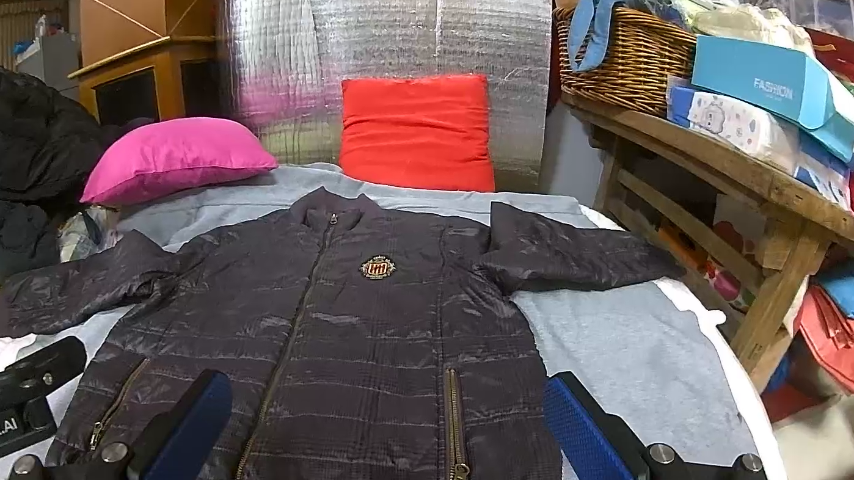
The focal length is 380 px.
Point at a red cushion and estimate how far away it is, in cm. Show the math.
Location: (410, 132)
Edge pixels: (341, 138), (488, 132)
Size in pixels = √((488 − 341)² + (138 − 132)²) = 147 px
Actual size ≈ 39.4 cm
Depth = focal length × actual size / size in pixels = 380 × 39.4 / 147 = 101.9 cm
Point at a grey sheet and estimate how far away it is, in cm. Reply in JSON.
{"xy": [644, 358], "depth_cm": 36.2}
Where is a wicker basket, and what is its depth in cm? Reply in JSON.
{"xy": [647, 49], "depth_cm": 52.6}
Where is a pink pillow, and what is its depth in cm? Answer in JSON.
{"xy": [159, 160], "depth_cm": 60.4}
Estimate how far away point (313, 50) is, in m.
0.975
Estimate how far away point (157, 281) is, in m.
0.474
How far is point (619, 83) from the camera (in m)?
0.604
